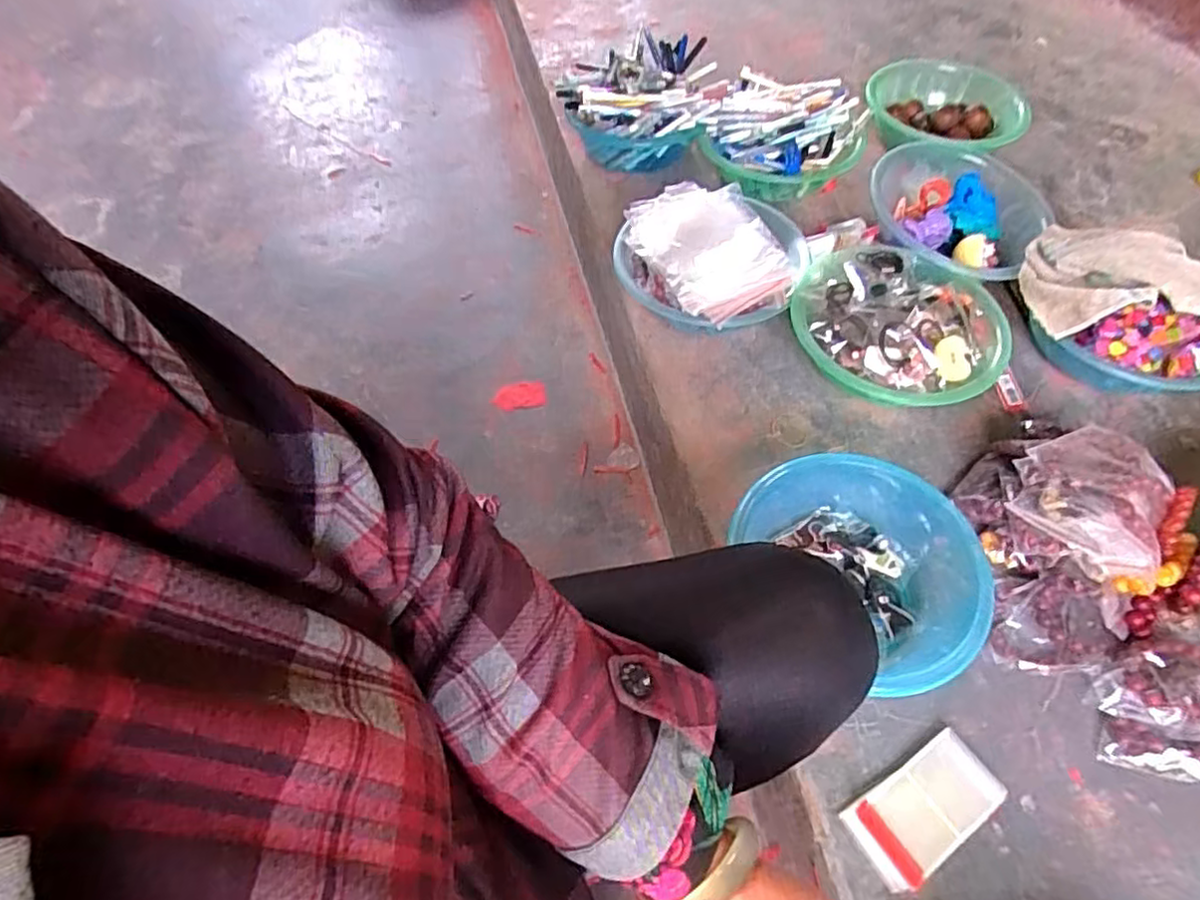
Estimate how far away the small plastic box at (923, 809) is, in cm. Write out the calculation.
Endpoints: (868, 859), (983, 763)
True span ≈ 12.2 cm
Span in pixels = √((983 - 868)² + (859 - 763)²) = 150 px
Focal length ≈ 660 px
Depth = focal length · true span / span in pixels = 660 · 12.2 / 150 = 53.7 cm
